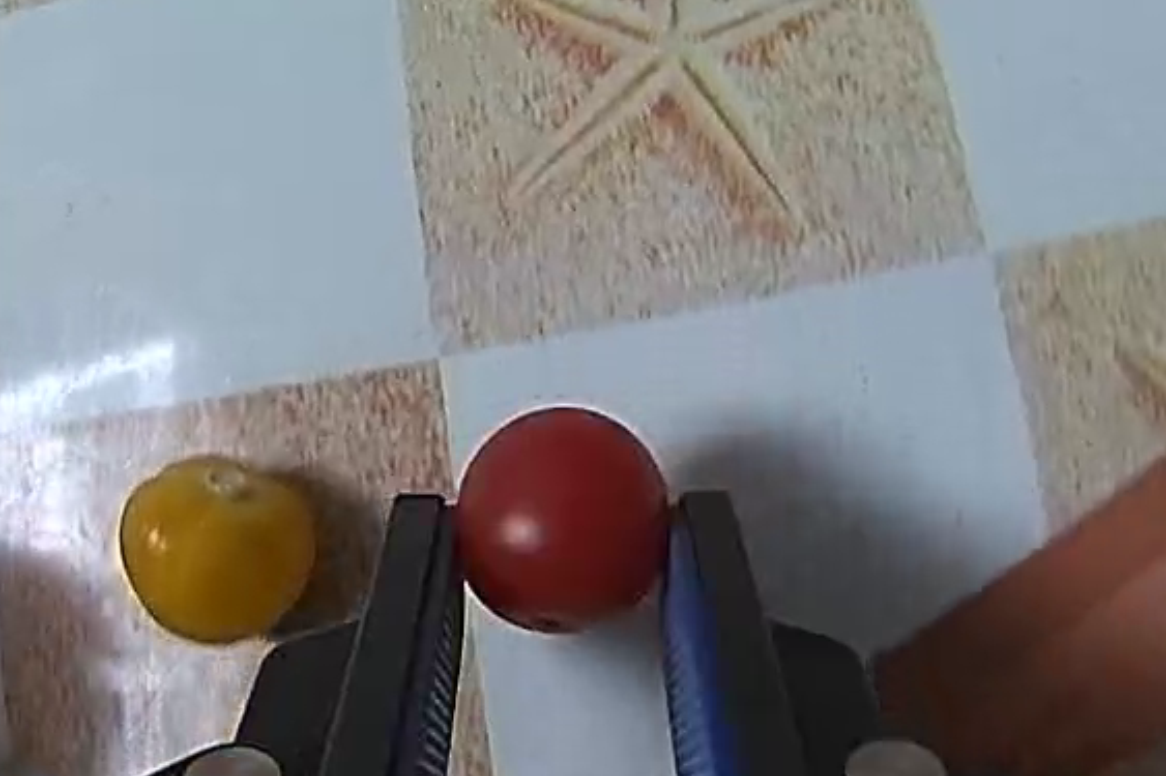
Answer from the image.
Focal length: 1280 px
Reading across the image the way English is read, which one comes earlier, the red tomato at (556, 499) or the yellow fruit at (222, 545)? Answer: the yellow fruit
From the camera's view, which side of the red tomato at (556, 499) faces away from the yellow fruit at (222, 545), left or right, so a sideways reach there won't hit the yellow fruit at (222, 545)? Answer: right
